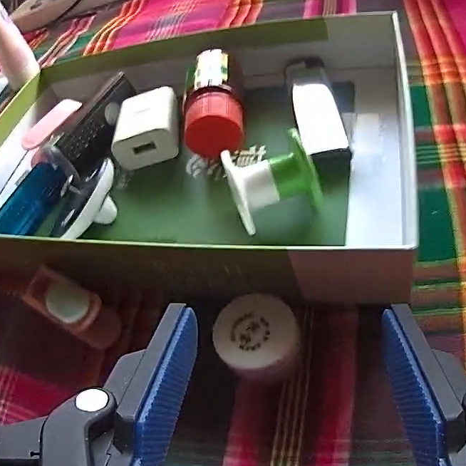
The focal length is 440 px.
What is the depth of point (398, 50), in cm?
18.7
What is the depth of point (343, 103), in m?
0.222
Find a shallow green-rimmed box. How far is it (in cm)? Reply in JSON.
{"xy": [368, 267], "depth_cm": 13.0}
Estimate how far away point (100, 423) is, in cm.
7.1
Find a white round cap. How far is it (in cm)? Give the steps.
Position in the image: (257, 328)
Edge pixels: (212, 337), (300, 337)
Size in the image = 300 - 212 = 88 px
Real size: about 2.8 cm
Distance = focal length * real size / size in the image = 440 * 2.8 / 88 = 14.0 cm
